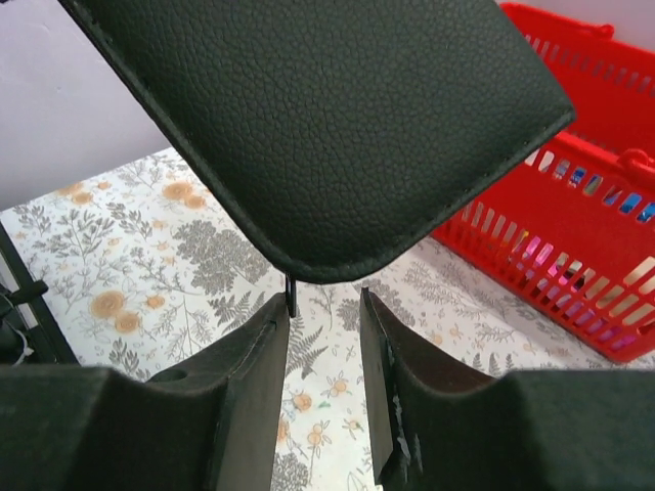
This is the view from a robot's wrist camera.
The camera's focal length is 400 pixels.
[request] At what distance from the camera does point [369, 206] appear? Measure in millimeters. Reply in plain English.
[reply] 97 millimeters from the camera.
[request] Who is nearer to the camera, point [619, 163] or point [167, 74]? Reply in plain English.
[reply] Point [167, 74] is closer to the camera.
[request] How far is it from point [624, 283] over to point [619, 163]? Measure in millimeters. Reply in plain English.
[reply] I get 135 millimeters.
